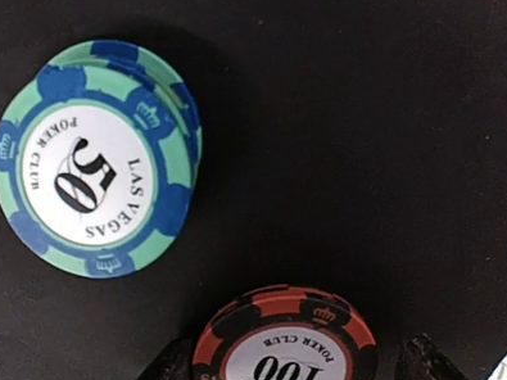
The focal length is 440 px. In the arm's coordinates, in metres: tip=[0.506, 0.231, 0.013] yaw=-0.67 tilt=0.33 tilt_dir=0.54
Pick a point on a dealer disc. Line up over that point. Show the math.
Dealer disc: at (285, 358)
Going straight down, the gripper lands at: (298, 358)
Offset right in the image ≈ -0.003 m
Offset up in the image ≈ 0.009 m
Image right, in the arm's axes = (cos(yaw), sin(yaw)) = (cos(-0.67), sin(-0.67)) = (0.784, -0.621)
Image up, in the arm's axes = (-sin(yaw), cos(yaw)) = (0.621, 0.784)
Move = offset right × image right + offset up × image up = -0.003 × (0.784, -0.621) + 0.009 × (0.621, 0.784) = (0.003, 0.009) m
New position = tip + move = (0.506, 0.231) + (0.003, 0.009) = (0.509, 0.240) m
Distance to move = √(0.003² + 0.009²) = 0.009 m
Lined up before the move (within 0.02 m)? 0.009 < 0.02, so yes
